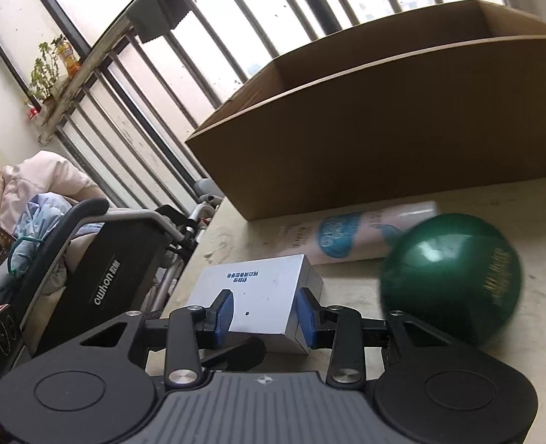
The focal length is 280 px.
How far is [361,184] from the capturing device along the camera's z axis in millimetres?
229

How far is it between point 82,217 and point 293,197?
334mm

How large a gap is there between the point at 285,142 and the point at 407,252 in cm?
14.8

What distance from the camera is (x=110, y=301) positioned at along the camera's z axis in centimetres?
39.9

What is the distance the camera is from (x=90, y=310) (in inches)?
14.24

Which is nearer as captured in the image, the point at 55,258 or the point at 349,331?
the point at 349,331

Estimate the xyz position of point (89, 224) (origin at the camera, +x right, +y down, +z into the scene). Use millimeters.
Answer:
(-311, 3, 402)

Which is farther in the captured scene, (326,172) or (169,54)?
(169,54)

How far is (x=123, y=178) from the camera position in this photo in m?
1.17

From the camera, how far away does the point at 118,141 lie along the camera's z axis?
1018 millimetres

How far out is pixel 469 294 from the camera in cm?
9.0

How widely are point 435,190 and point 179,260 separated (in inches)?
20.02

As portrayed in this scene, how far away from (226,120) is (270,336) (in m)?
0.18

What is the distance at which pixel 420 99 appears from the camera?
0.16 m

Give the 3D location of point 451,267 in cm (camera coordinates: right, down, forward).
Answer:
(7.3, 1.8, 9.7)

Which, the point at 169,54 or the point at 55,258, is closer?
the point at 55,258

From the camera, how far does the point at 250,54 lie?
71.8cm

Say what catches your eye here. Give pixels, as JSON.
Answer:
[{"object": "green ball", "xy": [451, 277]}]
